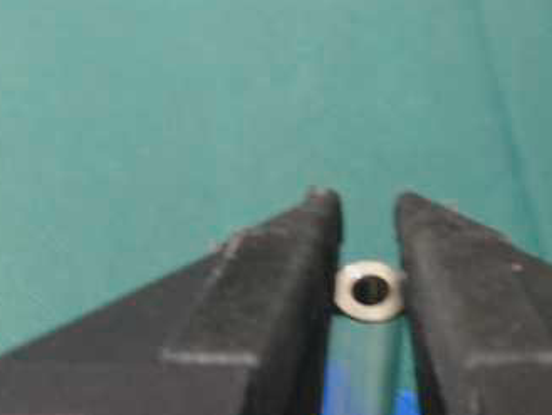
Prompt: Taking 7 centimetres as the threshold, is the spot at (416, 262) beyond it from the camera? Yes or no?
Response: yes

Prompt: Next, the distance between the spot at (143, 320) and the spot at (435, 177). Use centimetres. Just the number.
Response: 17.2

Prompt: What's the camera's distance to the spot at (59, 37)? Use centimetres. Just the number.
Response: 29.0

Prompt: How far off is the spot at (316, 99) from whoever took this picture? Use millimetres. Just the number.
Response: 282

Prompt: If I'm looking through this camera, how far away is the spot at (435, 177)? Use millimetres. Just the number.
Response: 272

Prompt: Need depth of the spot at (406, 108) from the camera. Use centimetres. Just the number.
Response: 28.1

